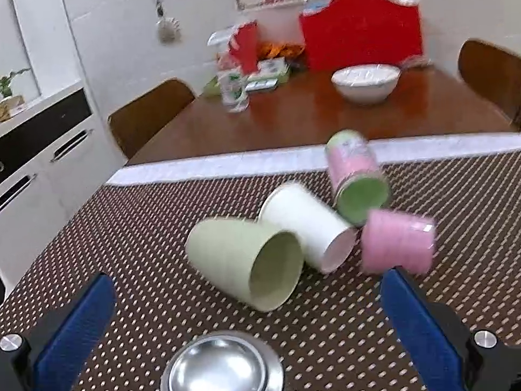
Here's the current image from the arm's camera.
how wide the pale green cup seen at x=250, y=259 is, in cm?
7.4

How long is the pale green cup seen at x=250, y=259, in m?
0.121

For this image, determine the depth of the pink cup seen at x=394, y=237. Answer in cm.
27.9

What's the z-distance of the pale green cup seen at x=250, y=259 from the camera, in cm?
27.3

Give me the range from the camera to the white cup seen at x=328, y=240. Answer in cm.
30.8

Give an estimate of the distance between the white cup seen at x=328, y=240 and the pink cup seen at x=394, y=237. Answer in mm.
64

